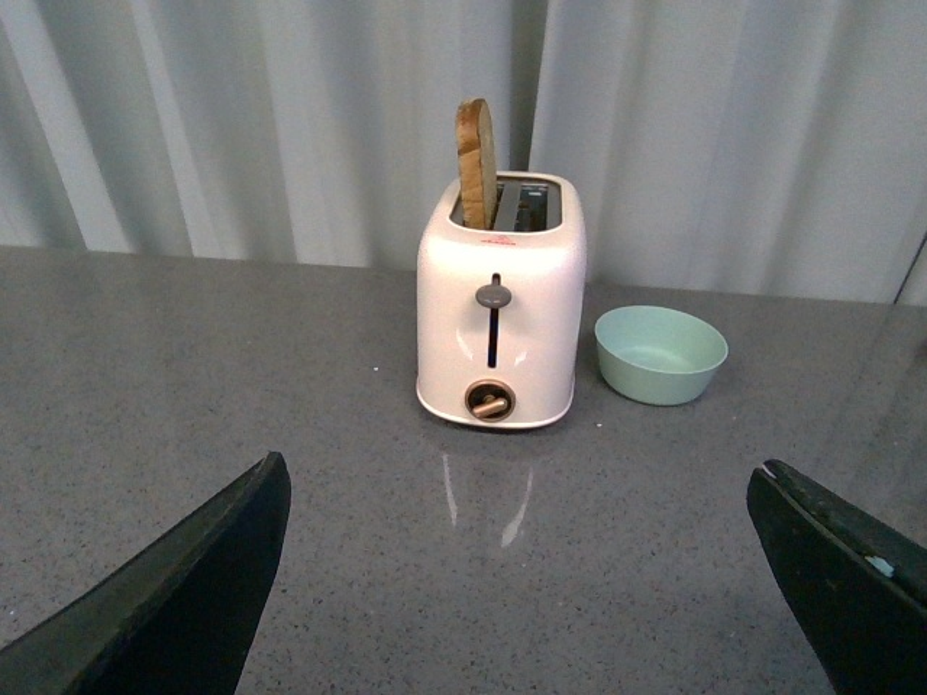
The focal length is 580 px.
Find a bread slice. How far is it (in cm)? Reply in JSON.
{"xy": [477, 144], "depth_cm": 43.1}
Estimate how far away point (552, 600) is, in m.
0.35
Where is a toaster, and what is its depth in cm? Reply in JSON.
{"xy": [500, 313], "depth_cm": 40.4}
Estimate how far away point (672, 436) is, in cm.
48.0
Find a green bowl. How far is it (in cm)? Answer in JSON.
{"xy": [661, 355], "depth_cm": 58.5}
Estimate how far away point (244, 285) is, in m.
0.72
